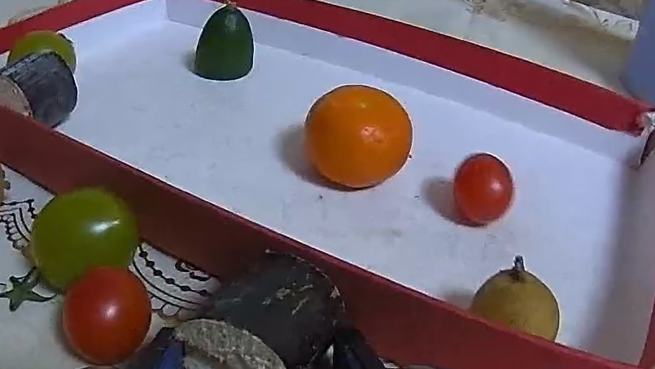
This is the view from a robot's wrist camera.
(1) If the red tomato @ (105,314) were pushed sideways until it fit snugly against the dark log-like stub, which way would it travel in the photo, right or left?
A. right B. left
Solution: A
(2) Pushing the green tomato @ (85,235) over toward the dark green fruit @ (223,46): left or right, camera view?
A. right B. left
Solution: A
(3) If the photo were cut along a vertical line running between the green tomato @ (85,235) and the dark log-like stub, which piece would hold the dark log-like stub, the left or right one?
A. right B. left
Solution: A
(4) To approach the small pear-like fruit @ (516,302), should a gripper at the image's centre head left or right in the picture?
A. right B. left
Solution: A
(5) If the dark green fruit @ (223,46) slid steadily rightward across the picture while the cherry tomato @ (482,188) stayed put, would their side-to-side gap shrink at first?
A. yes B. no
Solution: A
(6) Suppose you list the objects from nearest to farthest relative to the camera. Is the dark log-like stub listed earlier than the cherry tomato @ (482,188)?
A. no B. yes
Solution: B
